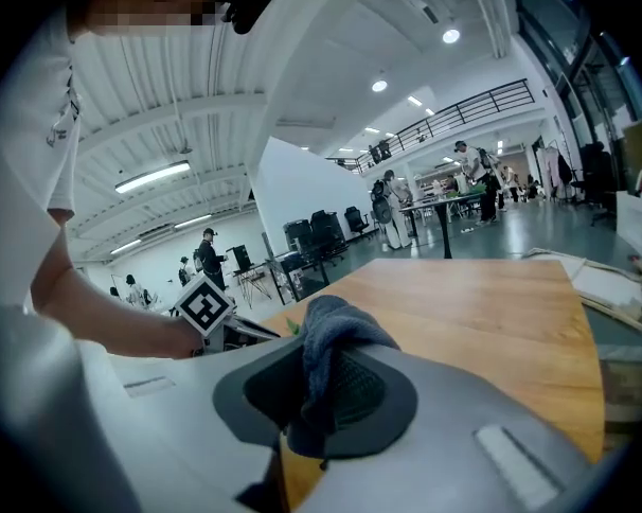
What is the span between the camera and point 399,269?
802 mm

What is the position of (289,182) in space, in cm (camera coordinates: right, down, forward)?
(-77.5, -182.3, 371.7)

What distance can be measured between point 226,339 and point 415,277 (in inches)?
29.12

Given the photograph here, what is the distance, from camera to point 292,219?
371.2 cm

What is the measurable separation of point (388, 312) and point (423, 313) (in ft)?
0.382

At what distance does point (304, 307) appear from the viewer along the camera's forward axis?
0.743 metres

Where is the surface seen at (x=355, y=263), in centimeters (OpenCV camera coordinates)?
(63.2, 12.7, 289.7)

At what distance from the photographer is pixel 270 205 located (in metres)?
3.368

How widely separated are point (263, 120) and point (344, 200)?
3.581 metres

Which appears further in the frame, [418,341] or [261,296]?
[261,296]

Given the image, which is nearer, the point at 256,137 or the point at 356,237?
the point at 256,137

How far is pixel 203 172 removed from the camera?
103.90 inches

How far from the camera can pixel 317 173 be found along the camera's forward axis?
14.184 feet

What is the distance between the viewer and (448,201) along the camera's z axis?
1.007 meters

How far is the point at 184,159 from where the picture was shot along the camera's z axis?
77.11 inches

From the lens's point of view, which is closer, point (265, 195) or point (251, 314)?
point (251, 314)

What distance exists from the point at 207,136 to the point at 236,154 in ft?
2.816
